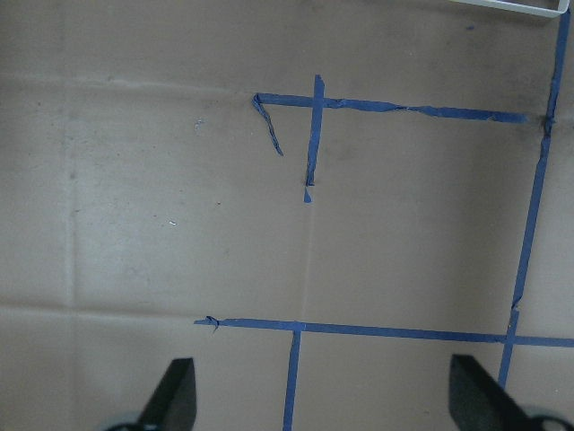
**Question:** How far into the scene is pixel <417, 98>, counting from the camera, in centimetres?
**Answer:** Around 42.3cm

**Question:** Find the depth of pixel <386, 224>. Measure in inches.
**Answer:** Around 17.5in

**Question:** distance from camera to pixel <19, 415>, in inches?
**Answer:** Around 18.8in

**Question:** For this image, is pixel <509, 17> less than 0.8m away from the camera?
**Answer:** Yes

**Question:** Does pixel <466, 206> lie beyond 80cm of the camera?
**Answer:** No

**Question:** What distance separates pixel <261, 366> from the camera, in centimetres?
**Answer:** Around 47.2cm

